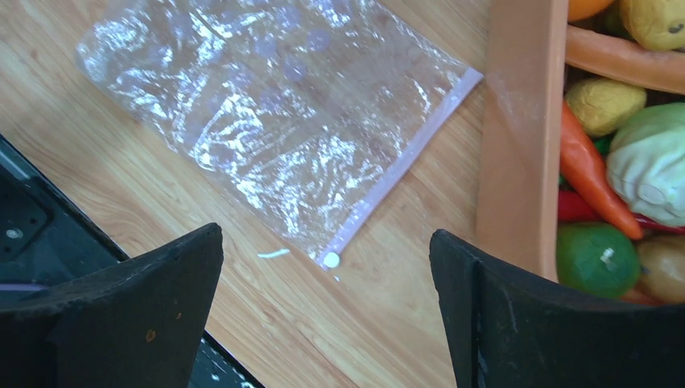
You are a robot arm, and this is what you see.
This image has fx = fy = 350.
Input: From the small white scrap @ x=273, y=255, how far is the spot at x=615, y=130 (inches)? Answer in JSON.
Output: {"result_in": 13.3}
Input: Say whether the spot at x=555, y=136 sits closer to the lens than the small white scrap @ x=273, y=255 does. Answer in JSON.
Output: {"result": true}
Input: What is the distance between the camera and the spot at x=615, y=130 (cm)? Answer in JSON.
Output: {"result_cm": 29.4}
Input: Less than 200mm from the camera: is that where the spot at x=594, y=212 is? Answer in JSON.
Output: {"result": false}
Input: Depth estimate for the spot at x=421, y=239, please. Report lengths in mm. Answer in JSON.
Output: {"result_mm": 366}
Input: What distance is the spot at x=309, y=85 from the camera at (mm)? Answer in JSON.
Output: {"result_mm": 368}
